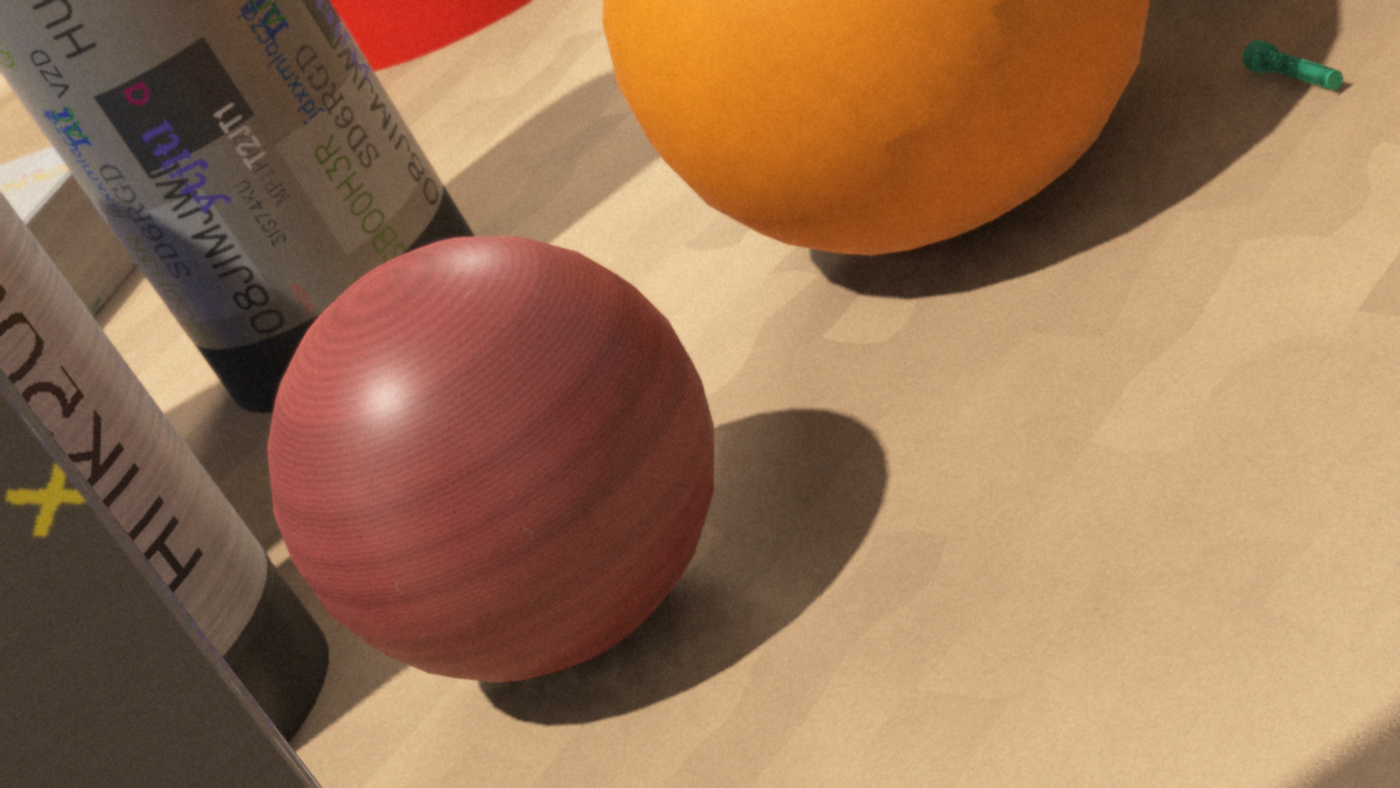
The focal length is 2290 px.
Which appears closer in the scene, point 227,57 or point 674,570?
point 674,570

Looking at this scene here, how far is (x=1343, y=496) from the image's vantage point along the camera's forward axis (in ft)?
0.83

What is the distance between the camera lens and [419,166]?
1.339 ft

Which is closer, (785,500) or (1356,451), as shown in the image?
(1356,451)

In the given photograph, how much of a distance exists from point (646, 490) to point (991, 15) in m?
0.08

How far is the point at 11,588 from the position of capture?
111mm

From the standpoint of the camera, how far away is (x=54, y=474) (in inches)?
4.33

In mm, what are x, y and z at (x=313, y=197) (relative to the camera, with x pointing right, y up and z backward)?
(-66, 33, -388)

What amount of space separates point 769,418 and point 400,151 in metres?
0.11

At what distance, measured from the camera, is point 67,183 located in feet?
1.62

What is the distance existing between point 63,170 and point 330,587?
0.825 feet

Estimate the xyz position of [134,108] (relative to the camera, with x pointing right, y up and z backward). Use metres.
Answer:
(-0.093, 0.047, -0.375)

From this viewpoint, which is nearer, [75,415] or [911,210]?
[75,415]

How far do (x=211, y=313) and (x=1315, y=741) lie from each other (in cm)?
23.1

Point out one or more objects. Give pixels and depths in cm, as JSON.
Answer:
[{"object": "bolt", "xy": [1289, 65], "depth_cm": 33.0}]

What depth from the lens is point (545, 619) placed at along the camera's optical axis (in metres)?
0.27

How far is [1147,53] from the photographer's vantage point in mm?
362

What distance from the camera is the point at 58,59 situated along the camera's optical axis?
0.37 metres
